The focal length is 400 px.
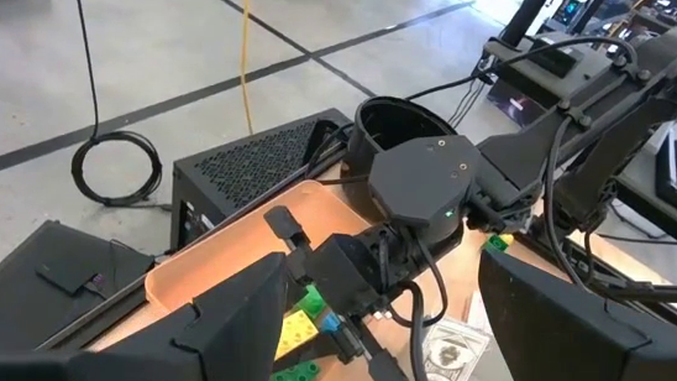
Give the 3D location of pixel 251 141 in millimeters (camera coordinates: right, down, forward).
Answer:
(-235, -132, 1089)

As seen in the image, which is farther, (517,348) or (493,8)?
(493,8)

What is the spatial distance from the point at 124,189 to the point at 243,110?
2.723 feet

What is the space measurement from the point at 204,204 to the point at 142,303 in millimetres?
532

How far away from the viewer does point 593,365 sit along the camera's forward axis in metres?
0.063

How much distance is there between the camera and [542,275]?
3.36 inches

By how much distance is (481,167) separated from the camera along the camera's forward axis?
334 mm

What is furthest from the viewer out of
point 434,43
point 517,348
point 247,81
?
point 434,43

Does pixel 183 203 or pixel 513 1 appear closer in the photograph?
pixel 183 203

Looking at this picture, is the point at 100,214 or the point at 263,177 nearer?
the point at 263,177

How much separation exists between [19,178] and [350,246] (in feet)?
5.459

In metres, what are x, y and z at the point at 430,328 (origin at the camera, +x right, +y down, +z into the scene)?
(0.095, 0.142, 0.409)

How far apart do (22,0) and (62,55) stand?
0.574m

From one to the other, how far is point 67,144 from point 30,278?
1.109 meters

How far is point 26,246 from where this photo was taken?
77.9cm

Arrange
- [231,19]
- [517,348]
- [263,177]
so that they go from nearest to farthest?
[517,348], [263,177], [231,19]

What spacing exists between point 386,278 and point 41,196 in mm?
1600

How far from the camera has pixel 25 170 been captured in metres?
1.495

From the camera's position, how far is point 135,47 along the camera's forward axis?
7.532 feet

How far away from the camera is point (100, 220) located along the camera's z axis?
56.50 inches

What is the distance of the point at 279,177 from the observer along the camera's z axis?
3.345ft

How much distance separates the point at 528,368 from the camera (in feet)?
0.270

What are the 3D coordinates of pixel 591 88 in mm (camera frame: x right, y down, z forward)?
(225, -91, 351)
